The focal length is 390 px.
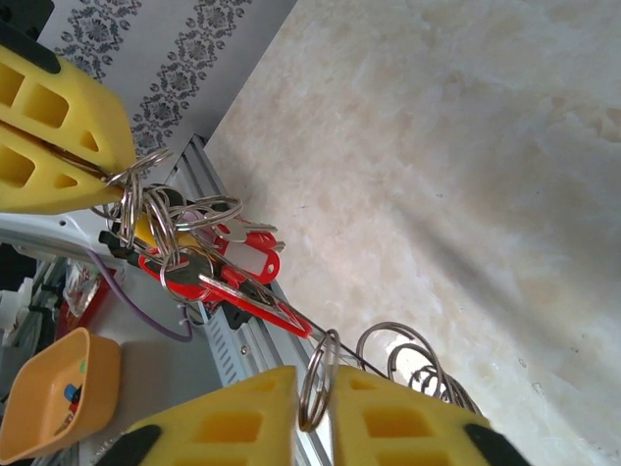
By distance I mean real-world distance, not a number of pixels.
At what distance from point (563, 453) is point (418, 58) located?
338 millimetres

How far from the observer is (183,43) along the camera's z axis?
2.035ft

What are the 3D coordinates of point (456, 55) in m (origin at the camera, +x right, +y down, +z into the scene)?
(0.131, -0.159, 0.344)

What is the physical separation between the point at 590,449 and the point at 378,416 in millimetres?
205

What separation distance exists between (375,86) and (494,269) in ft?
0.78

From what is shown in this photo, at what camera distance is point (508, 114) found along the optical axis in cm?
29.2

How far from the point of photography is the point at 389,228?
337mm

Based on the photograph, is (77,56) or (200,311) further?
(77,56)

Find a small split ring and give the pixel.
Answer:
(313,390)

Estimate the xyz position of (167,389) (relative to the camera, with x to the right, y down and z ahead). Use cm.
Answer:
(-19.0, 20.9, 50.8)

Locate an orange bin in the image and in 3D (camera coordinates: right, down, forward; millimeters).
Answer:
(46, 400), at (-484, 307, 697)

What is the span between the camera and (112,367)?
60.0 centimetres

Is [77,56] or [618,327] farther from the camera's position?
[77,56]

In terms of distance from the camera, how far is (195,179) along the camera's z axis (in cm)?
64.9

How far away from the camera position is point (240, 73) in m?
0.69

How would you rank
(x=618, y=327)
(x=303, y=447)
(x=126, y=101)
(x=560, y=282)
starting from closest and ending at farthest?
(x=618, y=327) < (x=560, y=282) < (x=303, y=447) < (x=126, y=101)

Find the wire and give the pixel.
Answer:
(351,352)

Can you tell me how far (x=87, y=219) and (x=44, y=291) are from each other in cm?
95.0

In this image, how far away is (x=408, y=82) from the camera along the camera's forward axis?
1.231 ft

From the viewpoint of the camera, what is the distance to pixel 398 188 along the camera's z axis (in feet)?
1.13
